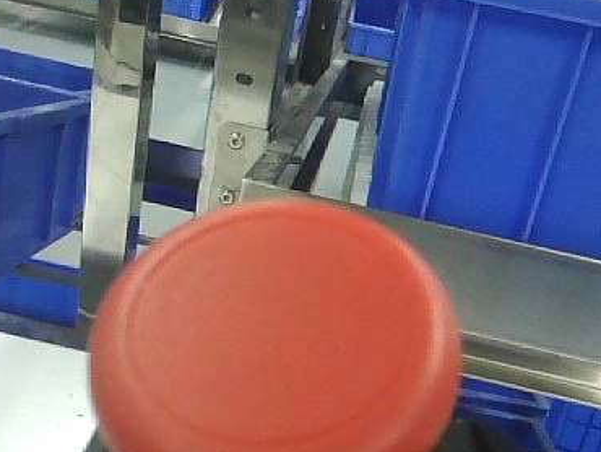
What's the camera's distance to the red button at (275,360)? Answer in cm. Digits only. 7.6
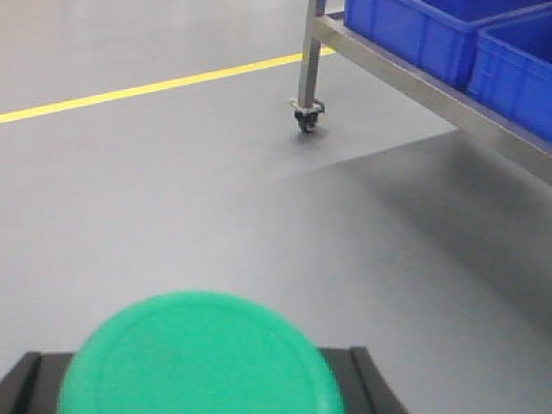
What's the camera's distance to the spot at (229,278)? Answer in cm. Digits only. 162.8
